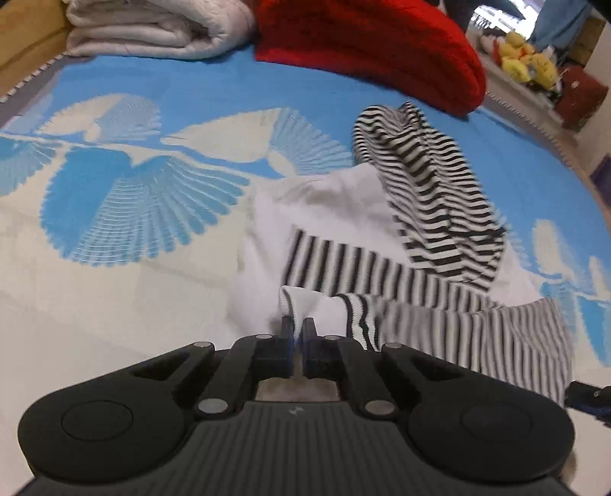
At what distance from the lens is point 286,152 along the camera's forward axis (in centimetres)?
34.7

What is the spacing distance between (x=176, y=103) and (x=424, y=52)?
19.82 inches

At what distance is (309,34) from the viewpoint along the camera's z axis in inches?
18.40

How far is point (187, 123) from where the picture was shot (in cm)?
34.4

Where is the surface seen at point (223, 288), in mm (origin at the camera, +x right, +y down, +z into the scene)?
(-66, 28, 238)

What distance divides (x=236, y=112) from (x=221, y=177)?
0.149m

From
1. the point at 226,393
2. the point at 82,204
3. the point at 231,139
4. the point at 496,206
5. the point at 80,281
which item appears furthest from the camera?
the point at 496,206

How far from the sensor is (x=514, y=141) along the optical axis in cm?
64.4

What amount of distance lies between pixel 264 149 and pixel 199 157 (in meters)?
0.082

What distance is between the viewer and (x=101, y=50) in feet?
1.445

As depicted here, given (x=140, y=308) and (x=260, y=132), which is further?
(x=260, y=132)

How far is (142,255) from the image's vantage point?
9.25 inches

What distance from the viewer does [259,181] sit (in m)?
0.311

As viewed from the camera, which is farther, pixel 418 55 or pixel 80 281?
pixel 418 55

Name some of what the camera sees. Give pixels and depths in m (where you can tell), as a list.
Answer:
- hoodie (431, 198): 0.337 m
- folded white blanket (160, 27)
- bed cover (133, 198): 0.263 m
- sleeve (305, 301)

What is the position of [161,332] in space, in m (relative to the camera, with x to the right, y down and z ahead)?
(-0.112, 0.062, 0.205)

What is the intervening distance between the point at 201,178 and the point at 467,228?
0.335 m

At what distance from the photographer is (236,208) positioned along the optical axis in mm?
285
